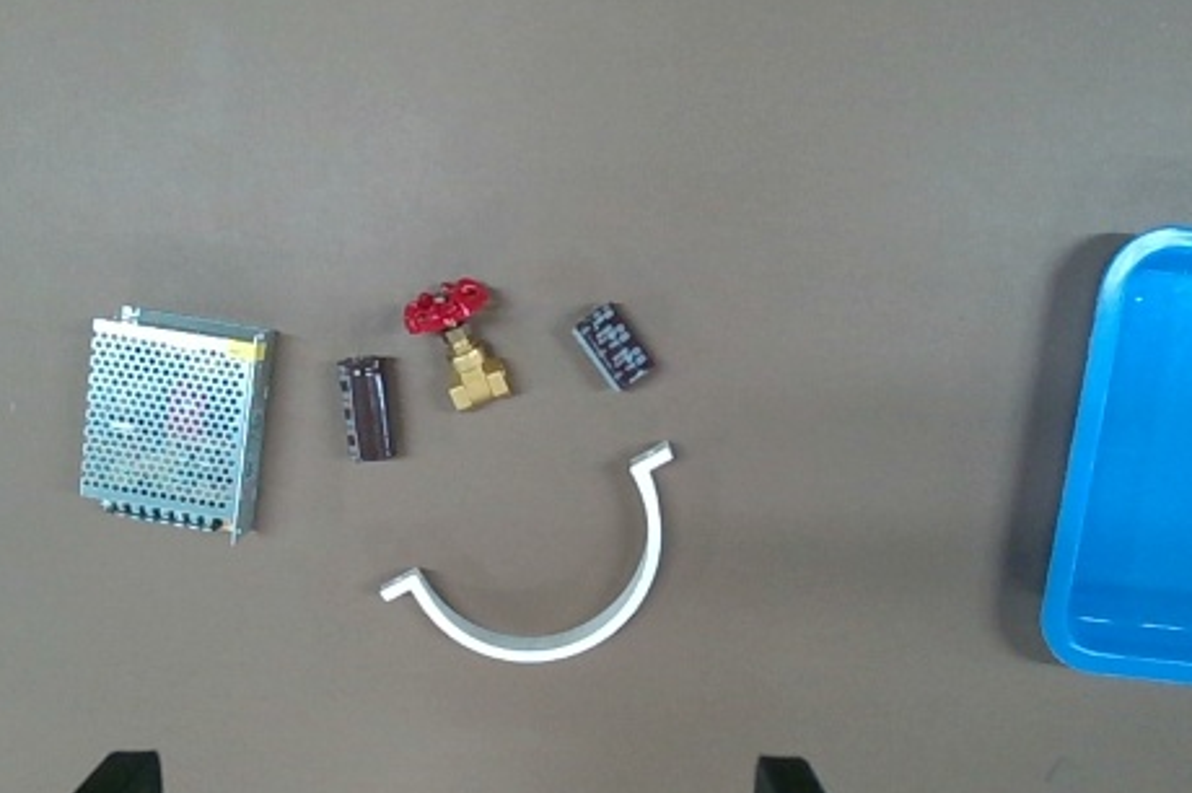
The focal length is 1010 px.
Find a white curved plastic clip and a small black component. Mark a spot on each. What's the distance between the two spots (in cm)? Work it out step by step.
White curved plastic clip: pixel (475, 638), depth ≈ 63.0 cm
Small black component: pixel (612, 348), depth ≈ 59.3 cm
Difference across the image ≈ 19.7 cm
Depth difference = 63.0 - 59.3 = 3.7 cm
Straight-line distance = √(difference across the image² + depth difference²) = √(19.7² + 3.7²) = 20.0 cm
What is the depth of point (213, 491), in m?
0.613
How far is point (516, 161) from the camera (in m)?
0.600
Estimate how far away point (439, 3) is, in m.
0.589
